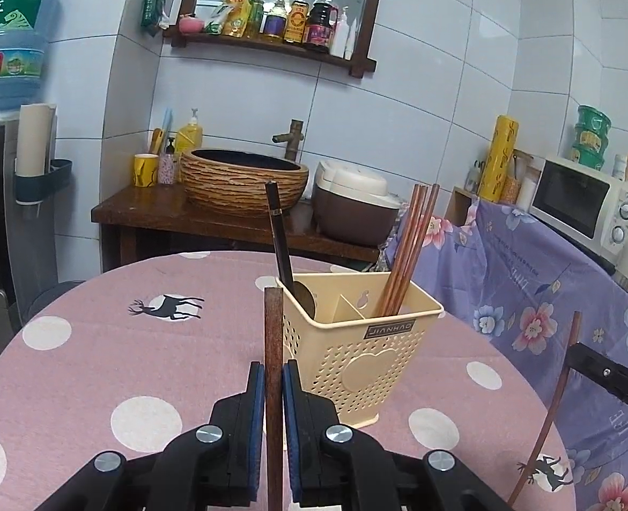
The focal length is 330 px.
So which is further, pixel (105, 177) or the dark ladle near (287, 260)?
pixel (105, 177)
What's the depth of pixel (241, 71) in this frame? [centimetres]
105.1 cm
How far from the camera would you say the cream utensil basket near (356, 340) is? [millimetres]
234 mm
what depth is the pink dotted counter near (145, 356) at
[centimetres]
33.1 cm
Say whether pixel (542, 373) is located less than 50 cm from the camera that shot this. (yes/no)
no
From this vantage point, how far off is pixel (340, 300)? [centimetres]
30.2 cm
